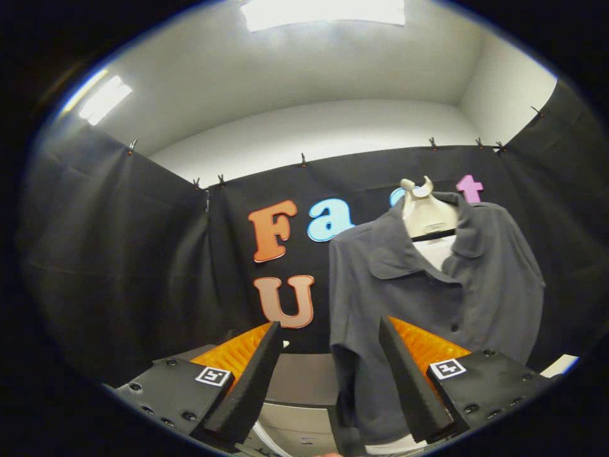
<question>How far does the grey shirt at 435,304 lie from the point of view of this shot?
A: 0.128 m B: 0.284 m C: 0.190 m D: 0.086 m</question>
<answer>B</answer>
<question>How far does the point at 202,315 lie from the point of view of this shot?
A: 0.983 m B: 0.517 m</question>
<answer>A</answer>
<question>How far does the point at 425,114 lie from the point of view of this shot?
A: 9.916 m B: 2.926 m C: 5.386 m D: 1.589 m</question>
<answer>D</answer>
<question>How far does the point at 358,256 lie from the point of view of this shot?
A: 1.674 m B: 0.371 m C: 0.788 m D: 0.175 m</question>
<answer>B</answer>
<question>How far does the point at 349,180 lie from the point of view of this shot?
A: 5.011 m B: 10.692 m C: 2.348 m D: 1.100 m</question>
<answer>D</answer>
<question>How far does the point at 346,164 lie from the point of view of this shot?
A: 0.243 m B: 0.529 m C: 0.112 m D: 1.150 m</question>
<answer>D</answer>
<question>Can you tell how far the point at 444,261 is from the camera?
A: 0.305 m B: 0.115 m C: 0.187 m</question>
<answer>A</answer>
